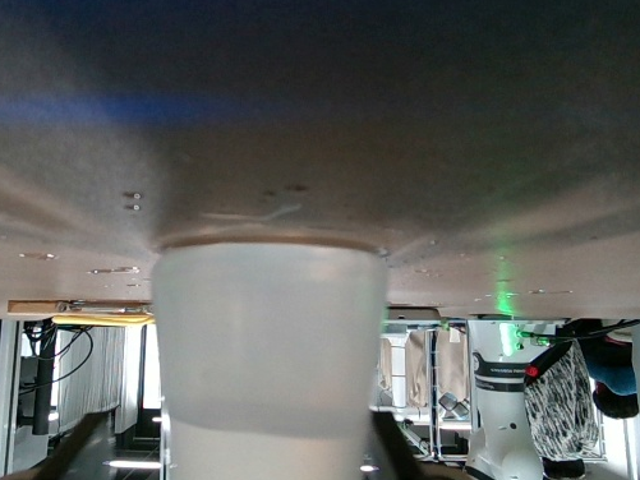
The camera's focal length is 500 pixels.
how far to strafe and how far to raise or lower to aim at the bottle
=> 1.0 centimetres to the right; 3.9 centimetres up
